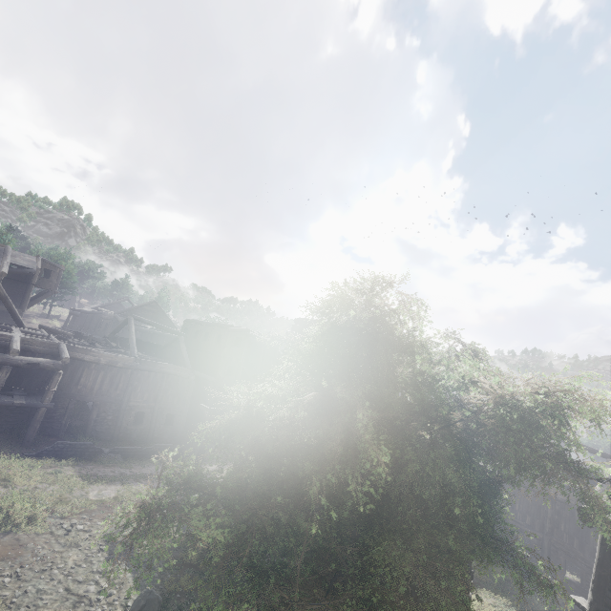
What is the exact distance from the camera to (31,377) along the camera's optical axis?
18562 millimetres

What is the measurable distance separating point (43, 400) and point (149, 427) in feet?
25.9

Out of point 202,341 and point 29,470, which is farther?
point 202,341

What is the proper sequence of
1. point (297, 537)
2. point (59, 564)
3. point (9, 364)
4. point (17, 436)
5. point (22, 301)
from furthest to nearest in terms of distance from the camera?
1. point (22, 301)
2. point (17, 436)
3. point (9, 364)
4. point (59, 564)
5. point (297, 537)

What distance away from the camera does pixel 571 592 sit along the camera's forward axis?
18.0 metres

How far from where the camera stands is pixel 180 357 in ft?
91.9

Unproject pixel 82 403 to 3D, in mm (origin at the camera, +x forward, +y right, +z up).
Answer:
(26094, -19040, -8358)

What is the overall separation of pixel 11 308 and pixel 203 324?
14.8m

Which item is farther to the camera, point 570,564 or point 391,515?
point 570,564

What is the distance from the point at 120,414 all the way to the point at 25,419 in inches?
203

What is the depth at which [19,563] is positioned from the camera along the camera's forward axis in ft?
30.4

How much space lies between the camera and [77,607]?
8500 mm

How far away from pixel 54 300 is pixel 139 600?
53.0m

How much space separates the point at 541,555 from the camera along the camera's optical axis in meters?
19.3

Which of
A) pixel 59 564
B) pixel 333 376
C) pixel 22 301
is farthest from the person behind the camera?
pixel 22 301

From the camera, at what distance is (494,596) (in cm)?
1620

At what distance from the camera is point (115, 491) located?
583 inches

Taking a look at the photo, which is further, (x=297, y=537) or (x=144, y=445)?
(x=144, y=445)

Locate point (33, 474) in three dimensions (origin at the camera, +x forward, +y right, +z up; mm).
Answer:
(14023, -12468, -7735)

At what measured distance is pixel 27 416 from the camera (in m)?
18.4

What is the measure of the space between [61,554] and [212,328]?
21712 millimetres

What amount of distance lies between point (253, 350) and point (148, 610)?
85.2 feet

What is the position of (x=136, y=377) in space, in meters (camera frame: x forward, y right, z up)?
(22.92, -12.64, -5.41)
